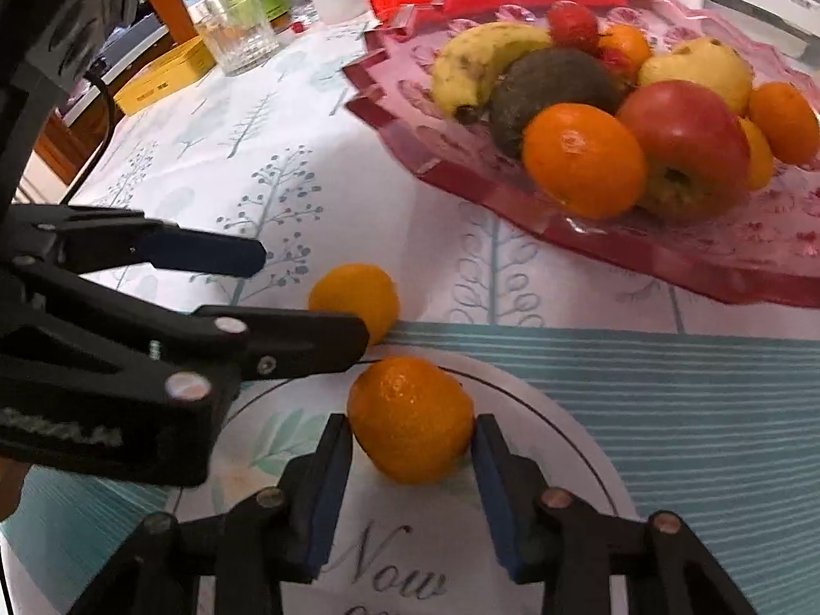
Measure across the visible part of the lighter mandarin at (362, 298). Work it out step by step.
Real size ≈ 3.2 cm
Edge pixels: (324, 276), (397, 319)
Size in pixels = √((397 − 324)² + (319 − 276)²) = 85 px
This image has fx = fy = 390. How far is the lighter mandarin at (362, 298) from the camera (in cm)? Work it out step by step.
Distance from the camera = focal length × real size / size in pixels = 390 × 3.2 / 85 = 14.7 cm
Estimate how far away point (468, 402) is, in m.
0.114
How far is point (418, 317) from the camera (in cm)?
15.9
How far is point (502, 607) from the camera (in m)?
0.103
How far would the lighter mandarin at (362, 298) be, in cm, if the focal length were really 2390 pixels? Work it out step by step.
Distance from the camera = focal length × real size / size in pixels = 2390 × 3.2 / 85 = 90.0 cm
